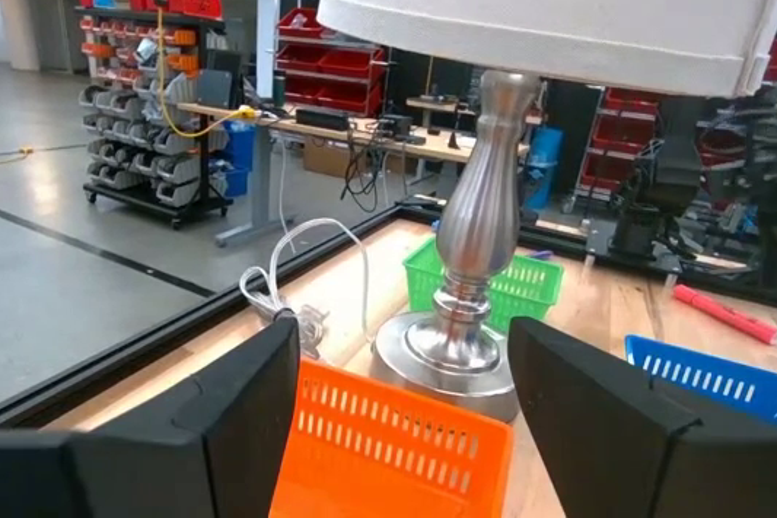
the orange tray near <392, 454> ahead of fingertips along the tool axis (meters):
0.14
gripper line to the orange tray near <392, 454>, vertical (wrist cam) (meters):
0.16 down
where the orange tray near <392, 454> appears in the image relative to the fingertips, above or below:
below
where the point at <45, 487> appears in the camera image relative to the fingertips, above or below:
below
